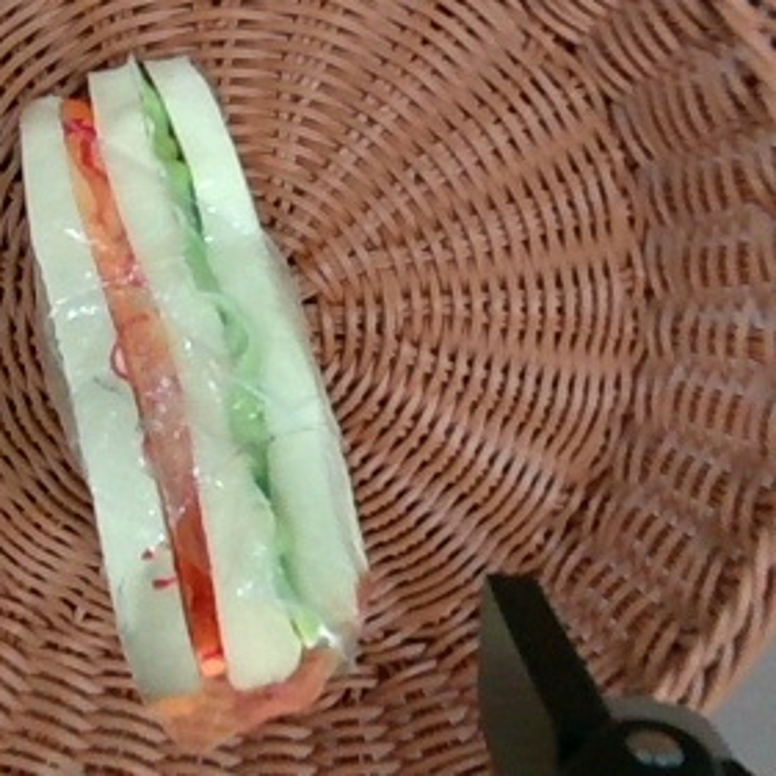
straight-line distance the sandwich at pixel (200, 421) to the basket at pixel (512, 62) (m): 0.132
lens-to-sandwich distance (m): 0.208
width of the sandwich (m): 0.051
